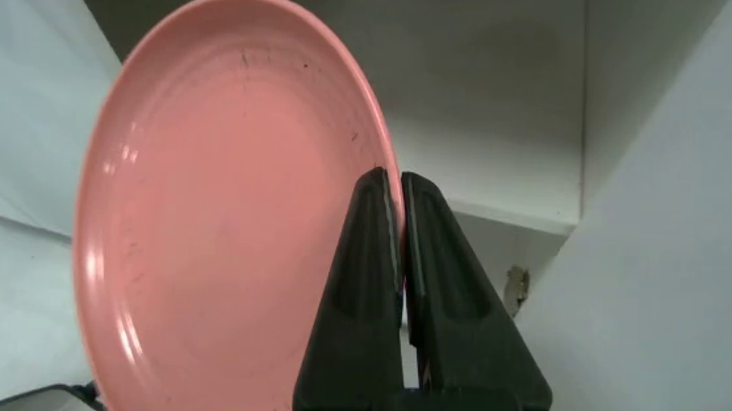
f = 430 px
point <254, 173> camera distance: 0.184 metres
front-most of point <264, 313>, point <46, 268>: Point <264, 313>
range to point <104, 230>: 0.225 metres
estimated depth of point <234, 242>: 0.191 metres
